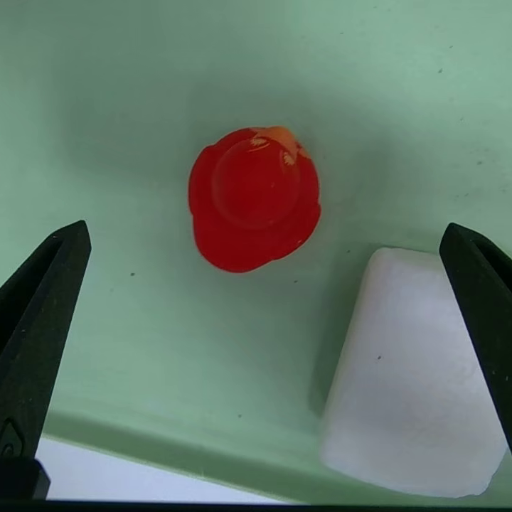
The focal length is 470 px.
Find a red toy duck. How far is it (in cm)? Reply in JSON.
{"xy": [252, 182], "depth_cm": 13.9}
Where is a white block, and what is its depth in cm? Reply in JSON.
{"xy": [410, 431], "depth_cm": 16.2}
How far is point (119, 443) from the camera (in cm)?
22.2
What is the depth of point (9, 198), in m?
0.206
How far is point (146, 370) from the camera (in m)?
0.212
